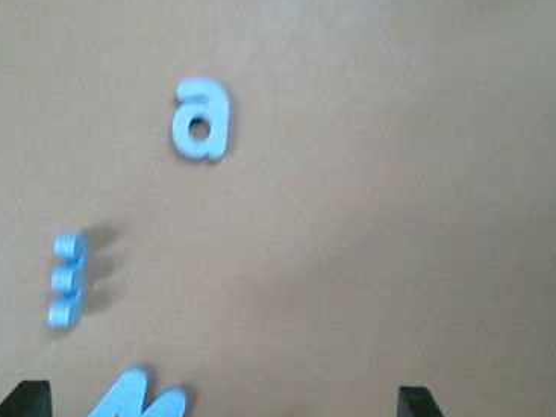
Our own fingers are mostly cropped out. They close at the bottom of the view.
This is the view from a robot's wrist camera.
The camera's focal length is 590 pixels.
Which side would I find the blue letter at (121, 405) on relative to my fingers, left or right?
left
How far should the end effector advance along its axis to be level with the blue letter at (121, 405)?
about 8.2 centimeters
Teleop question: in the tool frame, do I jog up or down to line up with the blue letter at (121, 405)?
down
